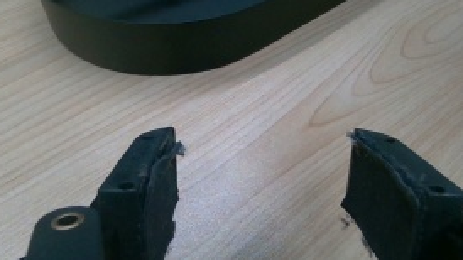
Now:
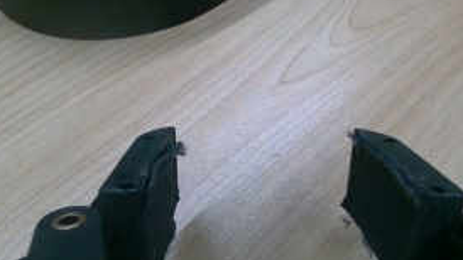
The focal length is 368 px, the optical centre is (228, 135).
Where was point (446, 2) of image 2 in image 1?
[455, 64]
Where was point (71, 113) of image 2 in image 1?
[126, 139]
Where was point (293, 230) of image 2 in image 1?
[320, 254]
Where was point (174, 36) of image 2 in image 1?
[216, 77]
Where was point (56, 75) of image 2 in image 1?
[112, 103]
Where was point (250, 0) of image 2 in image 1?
[283, 50]
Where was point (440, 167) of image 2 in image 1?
hidden
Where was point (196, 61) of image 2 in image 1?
[236, 100]
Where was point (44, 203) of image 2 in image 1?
hidden
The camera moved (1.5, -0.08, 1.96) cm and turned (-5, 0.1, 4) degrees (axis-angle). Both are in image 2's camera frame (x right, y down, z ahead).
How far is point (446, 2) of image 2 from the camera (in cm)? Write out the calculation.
Match in image 1: (455, 64)
Lens distortion: small
With the camera's turn undone = (455, 64) rotated by (5, -0.1, -4) degrees = (453, 14)
Disparity in y = 14 - 2 = 12 px
Pixels from centre = 14 - 135 = -121 px
Depth = (focal length * move down - pixels from centre * move ahead) / disparity = (368 * (-0.08) - (-121) * 1.96) / 12 = (-29.44 - (-237.16)) / 12 = 207.72 / 12 = 17.3 cm
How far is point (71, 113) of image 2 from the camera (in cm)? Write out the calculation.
Match in image 1: (126, 139)
Lens distortion: small
With the camera's turn undone = (126, 139) rotated by (5, -0.1, -4) degrees = (125, 114)
Disparity in x = 125 - 71 = 54 px
Pixels from centre = 125 - 228 = -103 px
Depth = (focal length * move right - pixels from centre * move ahead) / disparity = (368 * 1.5 - (-103) * 1.96) / 54 = (552 - (-201.88)) / 54 = 753.88 / 54 = 14.0 cm
